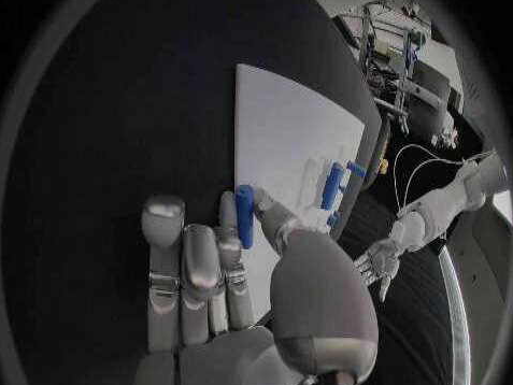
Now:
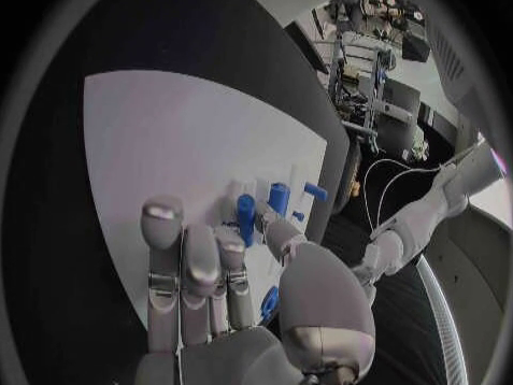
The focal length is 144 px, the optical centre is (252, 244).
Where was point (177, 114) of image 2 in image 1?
[287, 108]
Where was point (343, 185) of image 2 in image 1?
[373, 162]
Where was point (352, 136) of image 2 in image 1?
[383, 114]
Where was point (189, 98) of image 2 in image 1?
[294, 97]
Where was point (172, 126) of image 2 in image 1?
[284, 116]
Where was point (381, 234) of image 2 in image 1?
[406, 214]
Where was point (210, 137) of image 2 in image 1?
[301, 126]
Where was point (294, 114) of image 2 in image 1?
[345, 106]
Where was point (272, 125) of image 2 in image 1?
[333, 117]
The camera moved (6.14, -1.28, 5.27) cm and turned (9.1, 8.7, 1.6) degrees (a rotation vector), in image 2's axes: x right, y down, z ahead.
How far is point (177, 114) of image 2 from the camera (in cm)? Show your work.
Same point in image 1: (287, 108)
Lens distortion: too large to triangulate
Depth ~ 7.4 cm
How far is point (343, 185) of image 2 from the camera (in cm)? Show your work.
Same point in image 1: (373, 162)
Lens distortion: too large to triangulate
Depth ~ 125.1 cm
